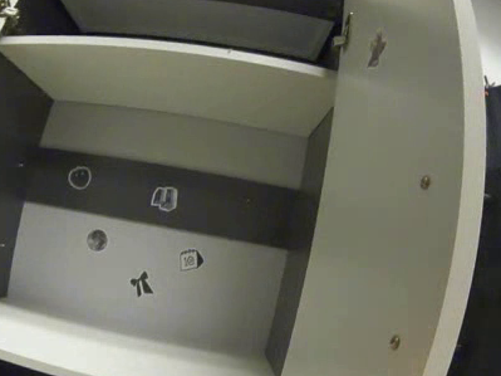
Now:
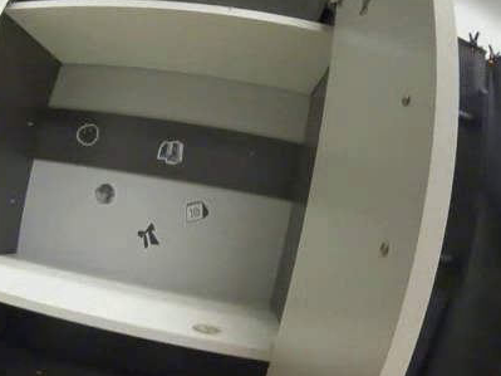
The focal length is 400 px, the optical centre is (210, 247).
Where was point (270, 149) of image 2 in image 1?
[266, 196]
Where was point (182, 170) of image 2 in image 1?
[176, 217]
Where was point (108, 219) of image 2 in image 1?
[100, 267]
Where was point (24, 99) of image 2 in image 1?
[15, 139]
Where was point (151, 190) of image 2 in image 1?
[144, 237]
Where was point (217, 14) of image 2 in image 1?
[217, 57]
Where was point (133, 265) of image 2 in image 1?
[126, 316]
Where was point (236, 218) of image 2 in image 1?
[231, 267]
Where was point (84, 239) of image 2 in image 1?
[76, 287]
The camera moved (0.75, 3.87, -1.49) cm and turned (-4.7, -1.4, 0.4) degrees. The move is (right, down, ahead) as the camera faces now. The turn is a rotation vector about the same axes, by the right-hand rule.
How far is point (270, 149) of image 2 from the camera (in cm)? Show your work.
Same point in image 1: (266, 196)
Lens distortion: too large to triangulate
Estimated depth ≈ 66.5 cm
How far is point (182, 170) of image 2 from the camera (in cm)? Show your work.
Same point in image 1: (176, 217)
Lens distortion: too large to triangulate
Estimated depth ≈ 67.4 cm
